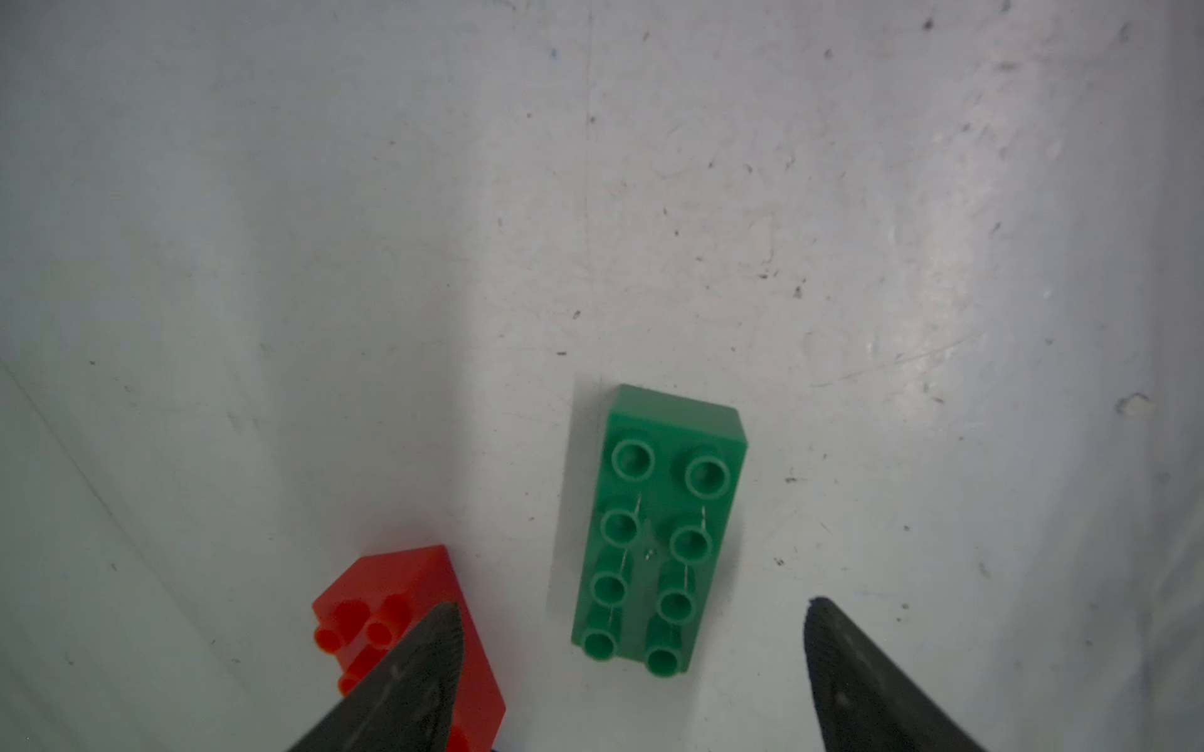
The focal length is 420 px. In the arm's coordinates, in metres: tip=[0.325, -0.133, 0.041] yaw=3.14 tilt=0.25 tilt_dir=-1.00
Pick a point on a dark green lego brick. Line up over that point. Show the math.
Dark green lego brick: at (675, 445)
Where the gripper would land: (624, 614)
Offset right in the picture ≈ 0.011 m
Offset up in the picture ≈ 0.039 m
Picture right, in the arm's axes = (cos(yaw), sin(yaw)) = (cos(3.14), sin(3.14)) = (-1.000, 0.002)
Picture up, in the arm's axes = (-sin(yaw), cos(yaw)) = (-0.002, -1.000)
Move = offset right * picture right + offset up * picture up = 0.011 * (-1.000, 0.002) + 0.039 * (-0.002, -1.000) = (-0.011, -0.039) m
Goal = tip + move = (0.325, -0.133) + (-0.011, -0.039) = (0.314, -0.172) m
Length of the move = sqrt((-0.011)^2 + (-0.039)^2) = 0.041 m
Lined up already (within 0.02 m)? 0.041 >= 0.02, so no
